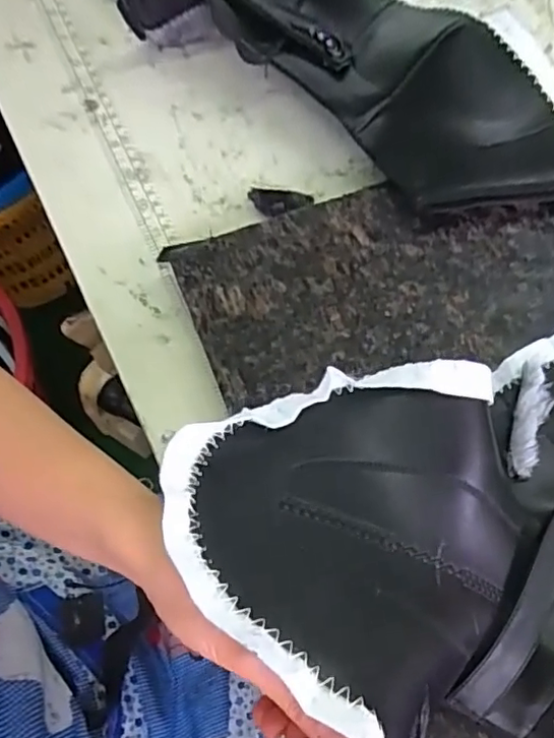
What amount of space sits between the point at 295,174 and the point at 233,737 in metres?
0.412

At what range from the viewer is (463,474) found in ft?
0.903

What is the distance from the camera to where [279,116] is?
0.498m

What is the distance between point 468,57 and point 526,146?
2.62 inches

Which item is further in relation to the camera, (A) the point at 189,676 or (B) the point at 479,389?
(A) the point at 189,676

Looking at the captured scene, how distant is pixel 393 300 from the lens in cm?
40.2

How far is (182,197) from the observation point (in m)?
0.479

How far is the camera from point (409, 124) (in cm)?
45.0

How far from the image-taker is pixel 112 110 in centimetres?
52.1

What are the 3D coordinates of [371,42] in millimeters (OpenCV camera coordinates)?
(71, -206, 492)

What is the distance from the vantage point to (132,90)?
0.532m

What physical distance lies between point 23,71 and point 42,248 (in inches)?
33.87

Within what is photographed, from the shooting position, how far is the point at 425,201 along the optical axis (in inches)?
16.67

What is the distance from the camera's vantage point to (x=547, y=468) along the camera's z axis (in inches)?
12.16

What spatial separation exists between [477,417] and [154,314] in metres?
0.241

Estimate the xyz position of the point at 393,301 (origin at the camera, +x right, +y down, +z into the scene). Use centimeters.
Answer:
(7.8, -3.3, 40.2)

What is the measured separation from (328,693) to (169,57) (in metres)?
0.497

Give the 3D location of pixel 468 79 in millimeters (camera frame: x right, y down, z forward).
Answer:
(129, -171, 448)

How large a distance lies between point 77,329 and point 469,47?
59.1 cm
